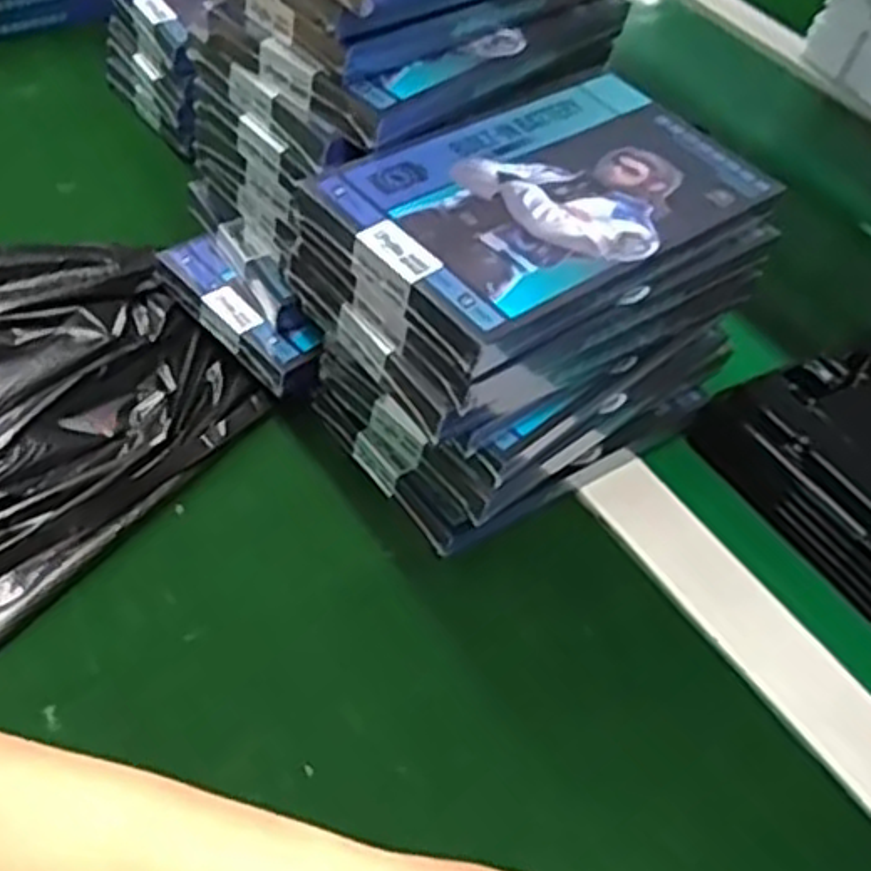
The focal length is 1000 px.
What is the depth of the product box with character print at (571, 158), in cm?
37.2
